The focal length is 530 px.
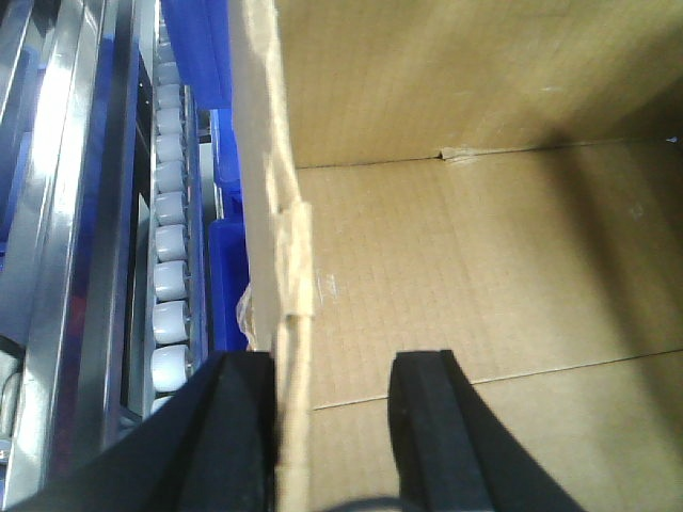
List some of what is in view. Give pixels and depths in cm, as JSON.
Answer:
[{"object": "carton", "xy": [479, 267], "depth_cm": 33.0}]

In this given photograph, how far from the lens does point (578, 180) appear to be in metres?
0.373

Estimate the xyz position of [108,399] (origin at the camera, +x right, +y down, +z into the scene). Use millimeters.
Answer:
(-160, 119, 381)

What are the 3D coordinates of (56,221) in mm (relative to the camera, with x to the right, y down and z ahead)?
(-220, -10, 423)

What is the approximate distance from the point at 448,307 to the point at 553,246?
0.089 metres

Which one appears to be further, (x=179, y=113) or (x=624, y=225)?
(x=179, y=113)

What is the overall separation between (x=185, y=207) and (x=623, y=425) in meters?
0.341

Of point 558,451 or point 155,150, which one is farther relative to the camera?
point 155,150

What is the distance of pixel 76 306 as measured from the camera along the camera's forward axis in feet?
1.291

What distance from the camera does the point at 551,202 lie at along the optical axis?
1.191 feet

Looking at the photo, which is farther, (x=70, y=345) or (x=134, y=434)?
(x=70, y=345)

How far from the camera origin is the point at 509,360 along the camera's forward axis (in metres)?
0.307

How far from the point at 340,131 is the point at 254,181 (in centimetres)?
20.4

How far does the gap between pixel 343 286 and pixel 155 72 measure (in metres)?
0.379

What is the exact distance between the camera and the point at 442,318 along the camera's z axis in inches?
12.16

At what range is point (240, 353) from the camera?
103mm

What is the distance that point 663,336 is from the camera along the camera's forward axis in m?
0.330

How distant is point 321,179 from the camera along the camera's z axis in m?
0.353
